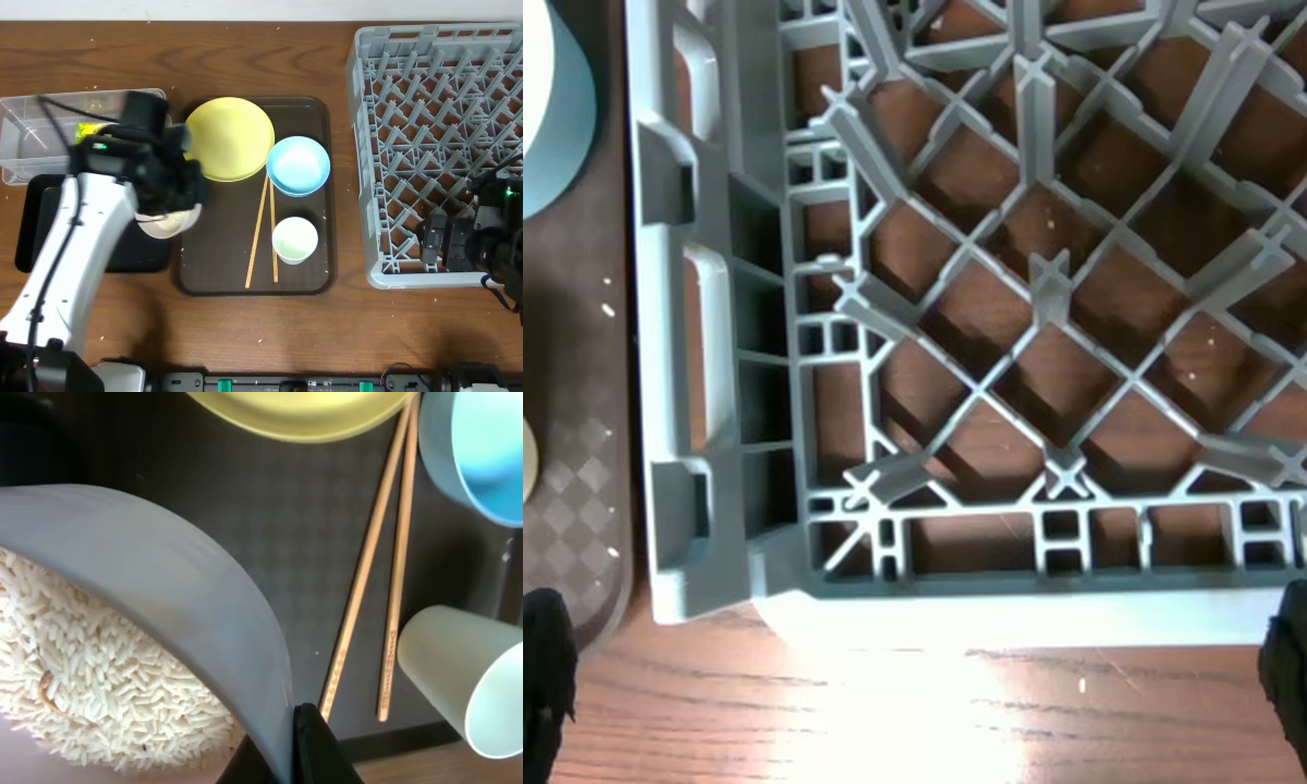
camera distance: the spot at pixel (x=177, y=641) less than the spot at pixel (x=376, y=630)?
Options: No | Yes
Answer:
Yes
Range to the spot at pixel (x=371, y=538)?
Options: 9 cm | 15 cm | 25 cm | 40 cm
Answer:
25 cm
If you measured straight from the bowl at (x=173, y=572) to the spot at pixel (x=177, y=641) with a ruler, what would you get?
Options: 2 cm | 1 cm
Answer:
2 cm
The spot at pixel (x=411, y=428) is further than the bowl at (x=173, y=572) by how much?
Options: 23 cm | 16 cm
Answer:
16 cm
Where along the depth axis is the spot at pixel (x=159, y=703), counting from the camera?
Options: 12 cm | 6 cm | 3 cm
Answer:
12 cm
